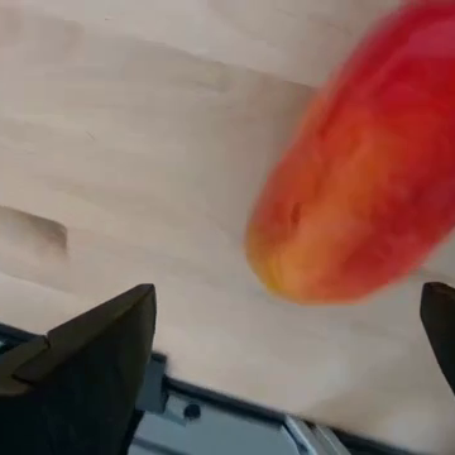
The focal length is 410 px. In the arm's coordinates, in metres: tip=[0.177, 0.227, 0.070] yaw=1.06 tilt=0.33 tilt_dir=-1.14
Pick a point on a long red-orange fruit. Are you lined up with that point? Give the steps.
Long red-orange fruit: pixel (407, 145)
Spot straight below the gripper: (296, 253)
Offset right in the image: about 0.024 m
Offset up in the image: about 0.037 m
Image right, in the arm's axes = (cos(yaw), sin(yaw)) = (cos(1.06), sin(1.06)) = (0.489, 0.872)
Image up, in the arm's axes = (-sin(yaw), cos(yaw)) = (-0.872, 0.489)
Move = offset right * image right + offset up * image up = 0.024 * (0.489, 0.872) + 0.037 * (-0.872, 0.489) = (-0.021, 0.039) m
Target = tip + move = (0.177, 0.227) + (-0.021, 0.039) = (0.156, 0.266) m
Length of the move = sqrt((-0.021)^2 + 0.039^2) = 0.044 m
Lined up (within 0.02 m)? 0.044 >= 0.02, so no
